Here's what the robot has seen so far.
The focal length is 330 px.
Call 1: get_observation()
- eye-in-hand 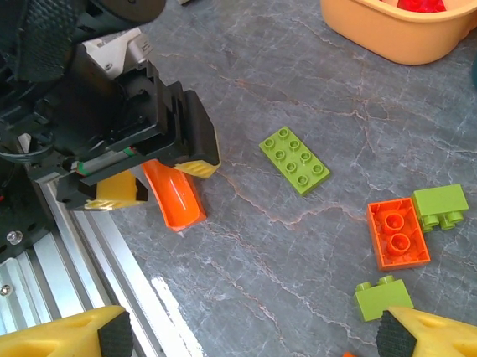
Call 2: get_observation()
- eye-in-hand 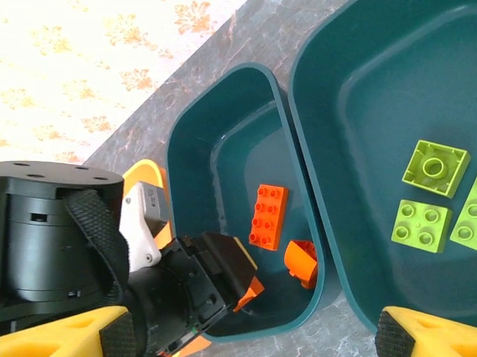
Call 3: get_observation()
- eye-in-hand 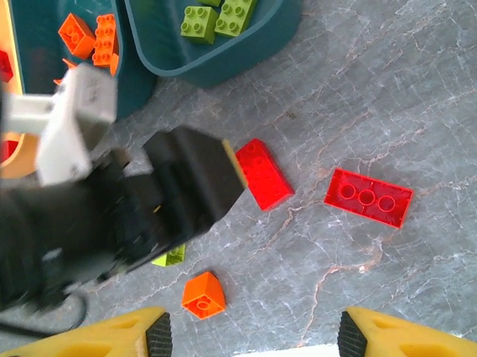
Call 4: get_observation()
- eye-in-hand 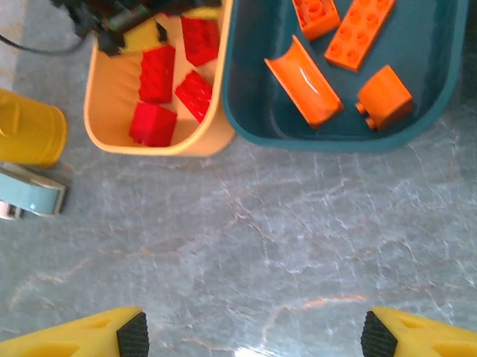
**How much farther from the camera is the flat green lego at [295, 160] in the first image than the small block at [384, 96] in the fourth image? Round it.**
2 inches

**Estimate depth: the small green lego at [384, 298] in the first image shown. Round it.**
Around 8 inches

